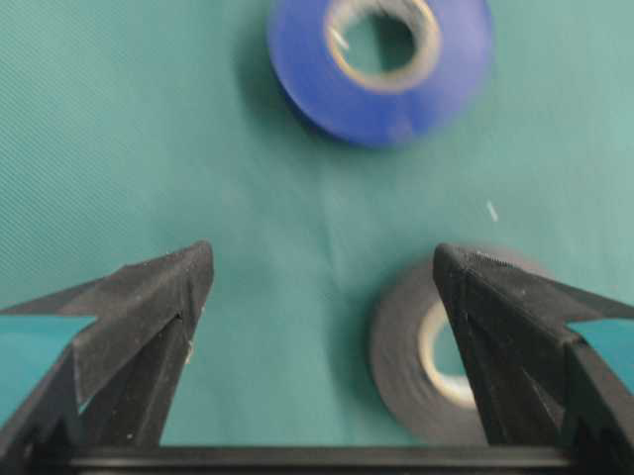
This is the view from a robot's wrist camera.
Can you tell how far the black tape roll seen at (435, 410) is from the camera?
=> It's about 20.7 cm away.
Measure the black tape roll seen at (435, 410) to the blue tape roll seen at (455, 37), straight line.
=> roughly 12.5 cm
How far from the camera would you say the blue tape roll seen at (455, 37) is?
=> I'd estimate 21.2 cm.
